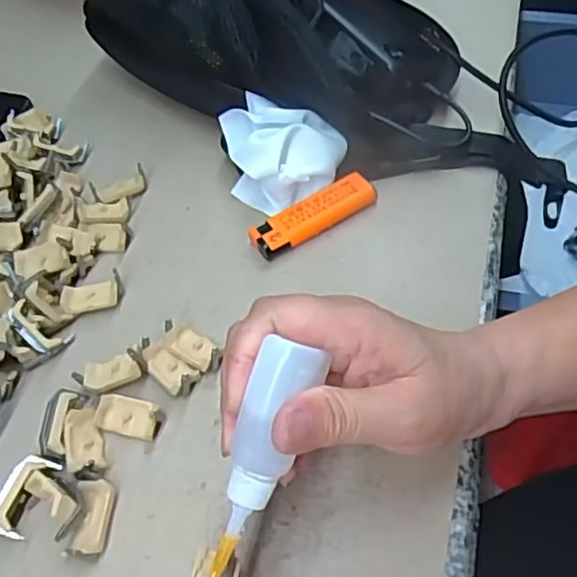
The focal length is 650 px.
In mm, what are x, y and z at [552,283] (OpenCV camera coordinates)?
(264, -5, 643)

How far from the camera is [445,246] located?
0.385 metres

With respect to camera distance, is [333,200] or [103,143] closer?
[333,200]

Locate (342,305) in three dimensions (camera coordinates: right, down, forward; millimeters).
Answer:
(21, 6, 253)

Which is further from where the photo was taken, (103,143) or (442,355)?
(103,143)

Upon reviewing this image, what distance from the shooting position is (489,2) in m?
0.649

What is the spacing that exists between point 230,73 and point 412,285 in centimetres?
19.0

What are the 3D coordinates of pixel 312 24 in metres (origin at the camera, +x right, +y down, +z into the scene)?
(0.016, -0.171, 0.408)

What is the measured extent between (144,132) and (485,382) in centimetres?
31.1

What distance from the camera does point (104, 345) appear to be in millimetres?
378

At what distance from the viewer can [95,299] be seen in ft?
1.265

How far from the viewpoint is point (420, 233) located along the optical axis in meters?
0.394

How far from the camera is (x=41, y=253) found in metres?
0.390

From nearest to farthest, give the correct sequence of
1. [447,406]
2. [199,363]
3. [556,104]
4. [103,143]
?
[447,406]
[199,363]
[103,143]
[556,104]

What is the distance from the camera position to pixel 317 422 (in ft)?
0.783

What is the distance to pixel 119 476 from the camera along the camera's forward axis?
33.0 centimetres

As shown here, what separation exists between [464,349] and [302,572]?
0.119m

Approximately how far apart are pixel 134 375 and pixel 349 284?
0.423ft

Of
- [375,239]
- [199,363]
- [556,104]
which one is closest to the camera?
[199,363]

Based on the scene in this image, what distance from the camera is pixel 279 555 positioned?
11.78 inches

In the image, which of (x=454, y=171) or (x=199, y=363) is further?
(x=454, y=171)

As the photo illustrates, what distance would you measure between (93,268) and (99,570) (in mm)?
171

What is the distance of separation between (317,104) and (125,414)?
217mm
